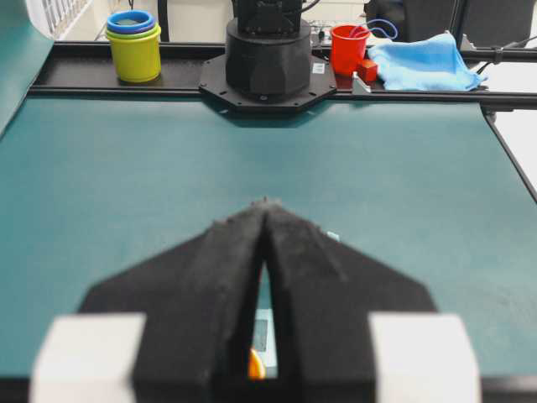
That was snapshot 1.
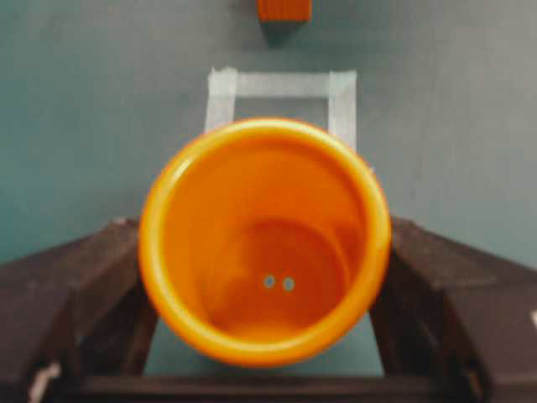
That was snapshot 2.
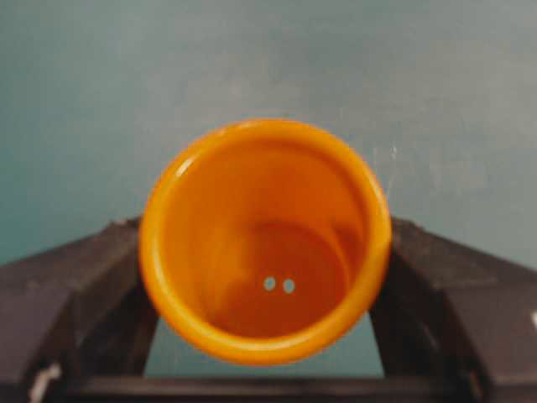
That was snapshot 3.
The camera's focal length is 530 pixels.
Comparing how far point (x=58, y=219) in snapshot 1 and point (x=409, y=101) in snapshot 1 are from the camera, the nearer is point (x=58, y=219) in snapshot 1.
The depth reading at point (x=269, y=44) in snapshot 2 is 23 centimeters.
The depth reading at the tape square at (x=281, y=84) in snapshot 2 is 22 centimeters.
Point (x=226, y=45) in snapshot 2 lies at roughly 23 centimeters from the camera.
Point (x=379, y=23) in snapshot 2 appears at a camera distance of 23 centimeters.
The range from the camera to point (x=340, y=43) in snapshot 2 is 23 centimeters.
